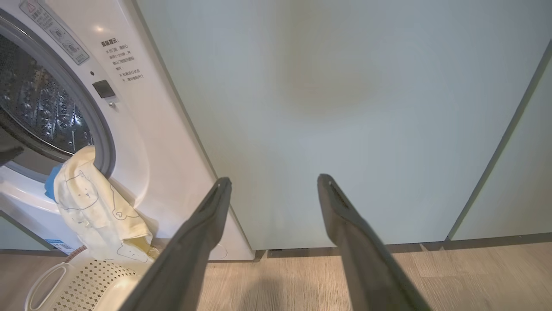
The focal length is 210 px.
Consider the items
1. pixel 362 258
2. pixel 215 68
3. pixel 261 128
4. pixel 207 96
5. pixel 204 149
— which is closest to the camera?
pixel 362 258

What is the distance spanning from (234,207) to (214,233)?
32.6cm

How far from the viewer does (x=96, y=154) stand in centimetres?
35.5

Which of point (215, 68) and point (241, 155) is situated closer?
point (215, 68)

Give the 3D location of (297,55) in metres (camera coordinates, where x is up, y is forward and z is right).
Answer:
(0.109, 0.223, 0.025)

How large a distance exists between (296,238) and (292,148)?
241mm

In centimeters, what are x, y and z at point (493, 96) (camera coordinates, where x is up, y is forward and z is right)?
(7.4, 24.2, 26.9)

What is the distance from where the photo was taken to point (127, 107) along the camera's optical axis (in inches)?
11.51

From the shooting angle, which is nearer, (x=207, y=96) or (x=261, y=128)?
(x=207, y=96)

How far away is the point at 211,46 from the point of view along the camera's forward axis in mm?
221

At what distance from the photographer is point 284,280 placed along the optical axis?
1.675 feet

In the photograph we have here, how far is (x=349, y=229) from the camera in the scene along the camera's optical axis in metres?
0.077

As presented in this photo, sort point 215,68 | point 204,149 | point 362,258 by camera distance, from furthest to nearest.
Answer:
point 204,149
point 215,68
point 362,258

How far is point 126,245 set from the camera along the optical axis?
453mm

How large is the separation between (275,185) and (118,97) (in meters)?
0.264

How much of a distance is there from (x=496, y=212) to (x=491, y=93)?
27.5 centimetres

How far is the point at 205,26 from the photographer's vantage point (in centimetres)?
21.0

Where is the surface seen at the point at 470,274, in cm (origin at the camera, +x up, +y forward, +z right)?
(-26.7, 45.1, 44.5)

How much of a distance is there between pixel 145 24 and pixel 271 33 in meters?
0.133

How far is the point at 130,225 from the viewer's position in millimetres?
398

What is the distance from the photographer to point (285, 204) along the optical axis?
15.03 inches

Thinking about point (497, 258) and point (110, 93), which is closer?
point (110, 93)

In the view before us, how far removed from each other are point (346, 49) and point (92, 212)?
538mm
